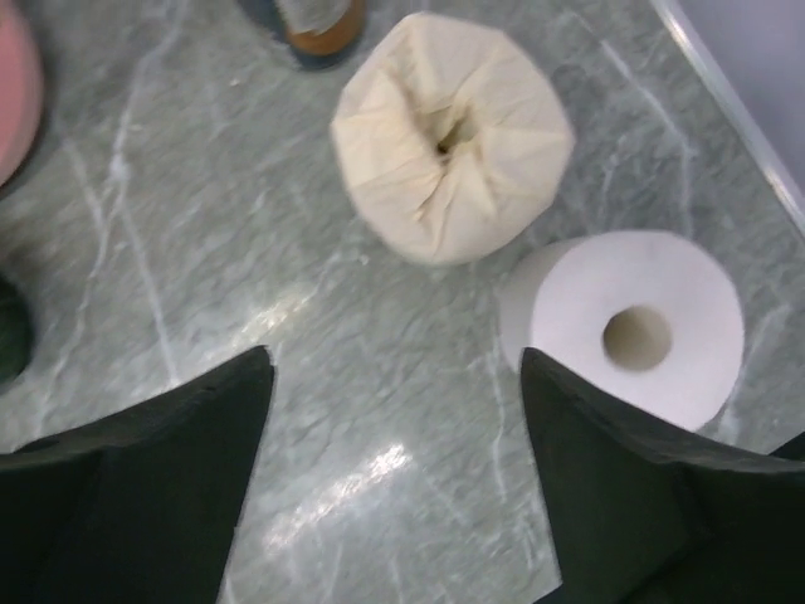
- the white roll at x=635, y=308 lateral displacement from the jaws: right 12 cm
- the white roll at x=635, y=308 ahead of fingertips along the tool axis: 8 cm
